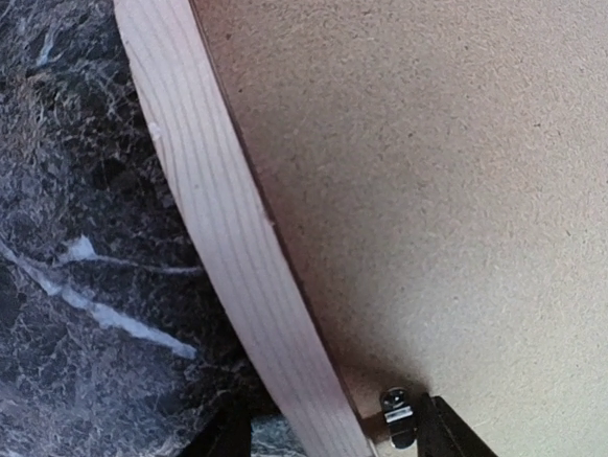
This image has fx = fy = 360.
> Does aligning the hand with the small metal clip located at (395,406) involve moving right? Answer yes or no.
yes
